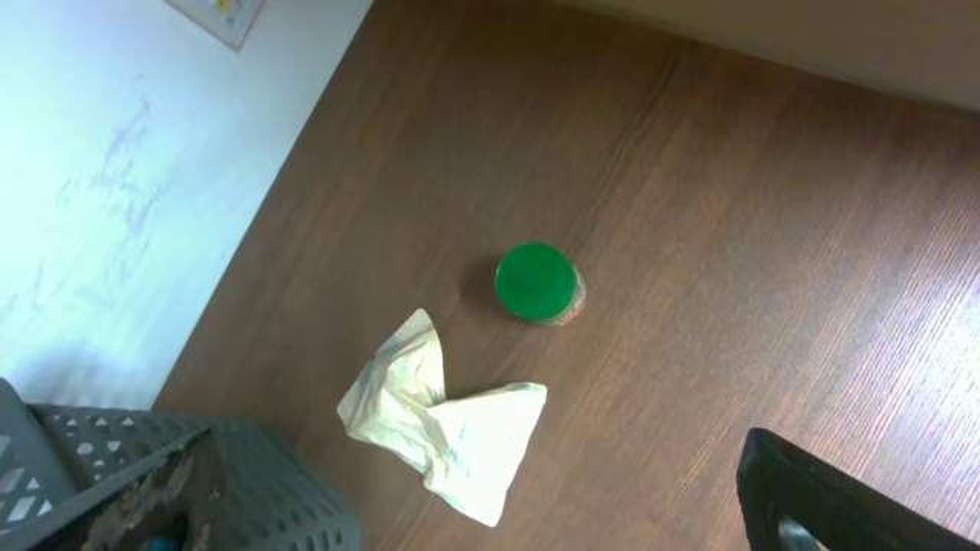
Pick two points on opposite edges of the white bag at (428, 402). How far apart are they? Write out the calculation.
Physical size ≈ 19.1 cm
Endpoints: (367, 364), (520, 461)
Apparent size = √((520 − 367)² + (461 − 364)²) = 181 px
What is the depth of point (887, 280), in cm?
40.1
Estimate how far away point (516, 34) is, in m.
0.58
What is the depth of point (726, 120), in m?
0.47
